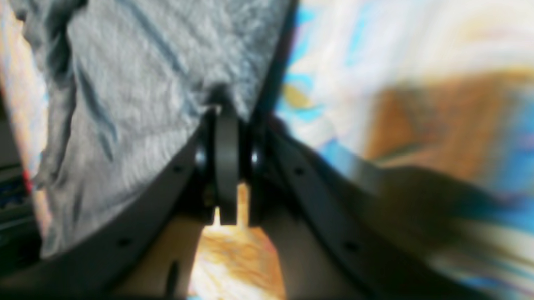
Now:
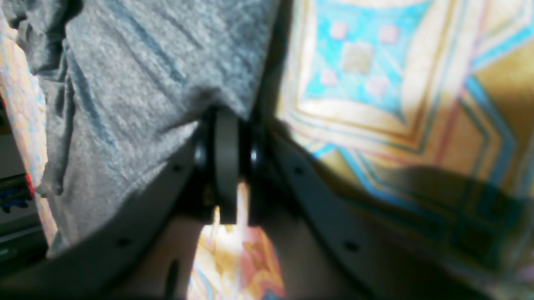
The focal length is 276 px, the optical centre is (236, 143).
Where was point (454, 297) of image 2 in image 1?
on the gripper
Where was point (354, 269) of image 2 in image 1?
on the gripper
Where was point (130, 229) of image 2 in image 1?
on the gripper
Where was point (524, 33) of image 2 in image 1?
out of view
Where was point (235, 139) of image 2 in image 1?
on the gripper
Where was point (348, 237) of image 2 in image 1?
on the gripper
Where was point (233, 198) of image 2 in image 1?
on the gripper
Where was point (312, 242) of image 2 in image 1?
on the gripper
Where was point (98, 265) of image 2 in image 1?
on the gripper
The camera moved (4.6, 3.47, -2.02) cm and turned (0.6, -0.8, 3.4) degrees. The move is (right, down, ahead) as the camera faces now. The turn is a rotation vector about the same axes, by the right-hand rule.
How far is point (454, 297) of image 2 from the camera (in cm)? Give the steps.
In image 1: it moves with the camera, so can't triangulate
Estimated depth ≈ 4.7 cm
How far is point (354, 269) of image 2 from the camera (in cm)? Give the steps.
In image 1: it moves with the camera, so can't triangulate
Estimated depth ≈ 5.2 cm
